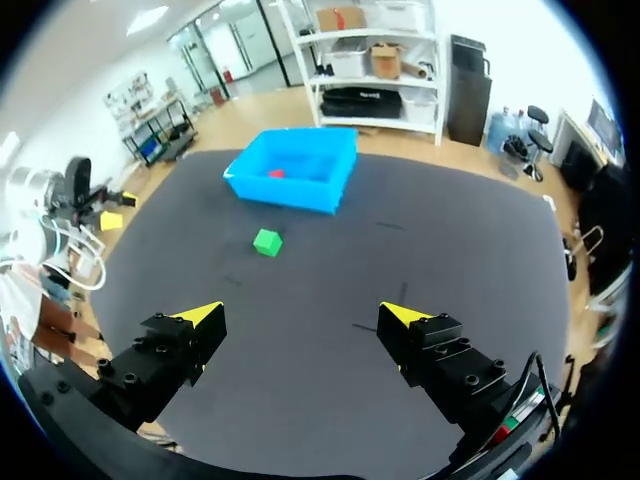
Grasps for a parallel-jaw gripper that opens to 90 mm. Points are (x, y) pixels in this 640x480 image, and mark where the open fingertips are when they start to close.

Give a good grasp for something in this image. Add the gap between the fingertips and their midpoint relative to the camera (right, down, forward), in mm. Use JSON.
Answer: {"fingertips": [[249, 243], [291, 247]], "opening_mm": 79, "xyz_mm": [-64, 19, 342]}

